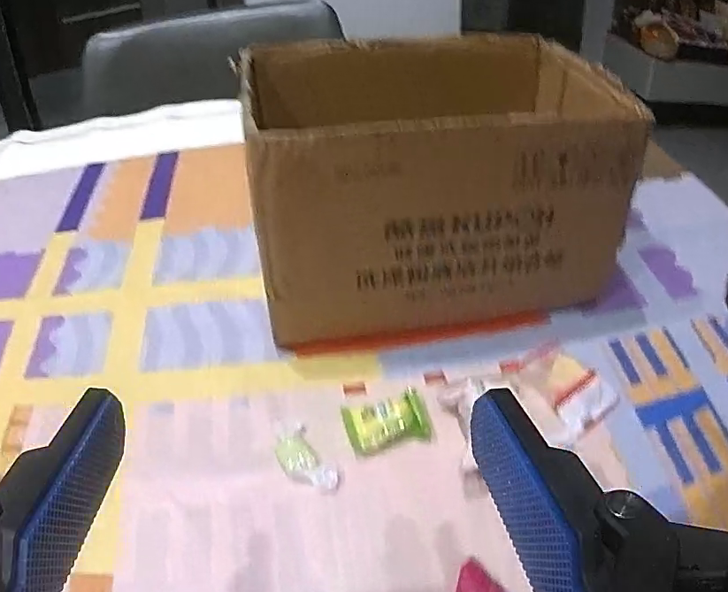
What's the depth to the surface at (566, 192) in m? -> About 0.294 m
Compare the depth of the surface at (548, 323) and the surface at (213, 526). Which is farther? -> The surface at (548, 323)
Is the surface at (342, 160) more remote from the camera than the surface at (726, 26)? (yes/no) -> No
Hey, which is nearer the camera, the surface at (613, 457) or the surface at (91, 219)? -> The surface at (613, 457)
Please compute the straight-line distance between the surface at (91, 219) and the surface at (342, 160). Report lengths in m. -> About 0.324 m
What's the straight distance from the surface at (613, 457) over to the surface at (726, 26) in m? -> About 2.710 m
